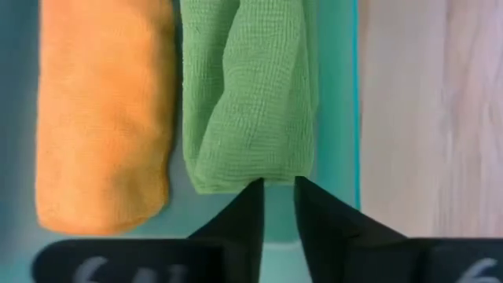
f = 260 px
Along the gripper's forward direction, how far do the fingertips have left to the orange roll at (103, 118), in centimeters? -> 2.2 centimeters in the pointing direction.
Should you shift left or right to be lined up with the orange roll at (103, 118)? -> I'd say left.
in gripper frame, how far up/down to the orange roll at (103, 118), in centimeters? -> It's 2.6 centimeters up.
